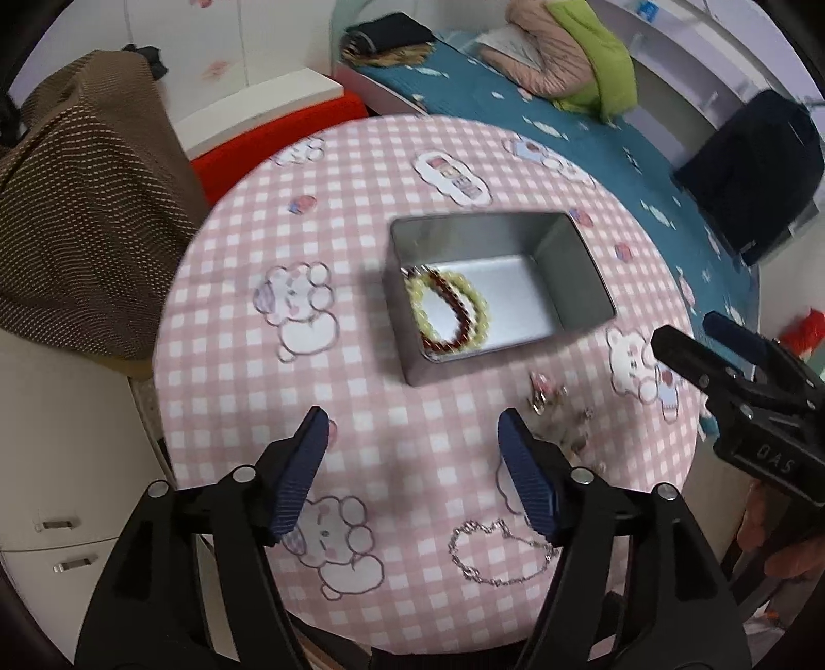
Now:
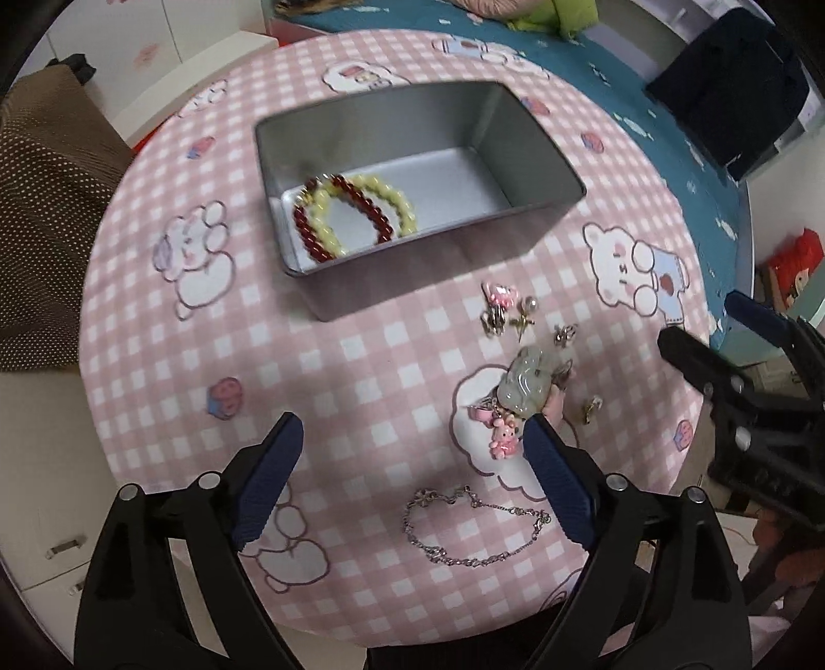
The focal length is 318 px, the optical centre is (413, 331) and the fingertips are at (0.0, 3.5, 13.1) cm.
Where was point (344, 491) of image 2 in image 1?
[410, 518]
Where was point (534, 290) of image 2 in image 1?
[566, 380]
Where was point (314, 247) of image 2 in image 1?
[418, 332]
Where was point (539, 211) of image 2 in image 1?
[580, 330]
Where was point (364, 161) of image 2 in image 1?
[451, 257]
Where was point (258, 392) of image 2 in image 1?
[350, 434]
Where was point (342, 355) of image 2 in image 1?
[423, 414]
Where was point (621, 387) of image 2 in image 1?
[621, 458]
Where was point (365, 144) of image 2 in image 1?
[458, 248]
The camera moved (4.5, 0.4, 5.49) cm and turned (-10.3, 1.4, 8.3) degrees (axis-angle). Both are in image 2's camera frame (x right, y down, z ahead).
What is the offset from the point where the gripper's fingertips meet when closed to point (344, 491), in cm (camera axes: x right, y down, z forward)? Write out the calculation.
Same point in image 1: (410, 518)
Lens distortion: too large to triangulate
Depth ≈ 15.0 cm
Right of the camera ≈ -3.7 cm
Down from the camera ≈ 8.4 cm
From the fingertips = (right, down, depth) - fingertips = (-3.7, 8.4, 15.0) - (0.0, 3.5, 13.1) = (-3.7, 4.9, 1.9) cm
Would the fingertips close on that exact spot? no
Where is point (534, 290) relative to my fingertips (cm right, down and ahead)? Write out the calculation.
Same point in image 1: (566, 380)
Lens distortion: too large to triangulate
Depth ≈ 18.7 cm
Right of the camera ≈ 7.6 cm
Down from the camera ≈ -2.6 cm
From the fingertips = (right, down, depth) - fingertips = (7.6, -2.6, 18.7) - (0.0, 3.5, 13.1) = (7.6, -6.1, 5.6) cm
Would the fingertips close on that exact spot? no
